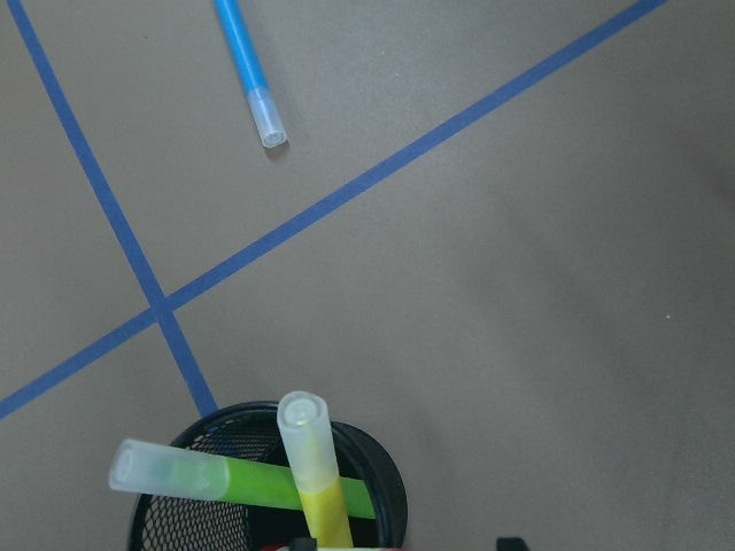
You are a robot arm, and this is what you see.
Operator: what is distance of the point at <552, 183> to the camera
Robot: 11.5 in, roughly.
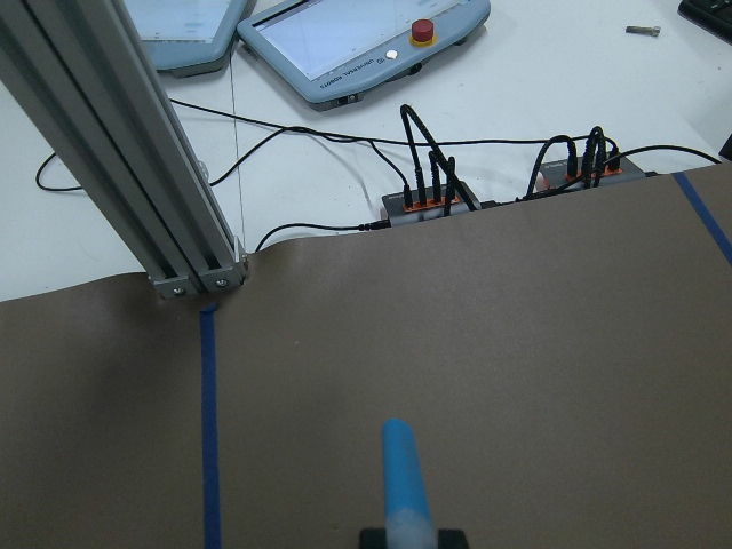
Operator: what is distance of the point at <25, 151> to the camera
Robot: 26.8 in, roughly.
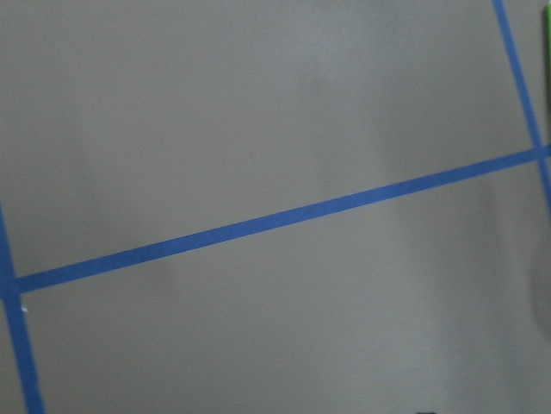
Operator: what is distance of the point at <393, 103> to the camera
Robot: 12.0 in, roughly.
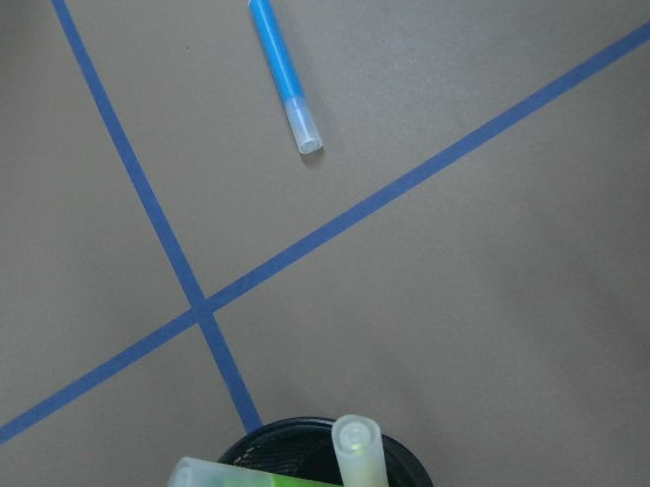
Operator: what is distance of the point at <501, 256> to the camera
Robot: 11.6 in, roughly.
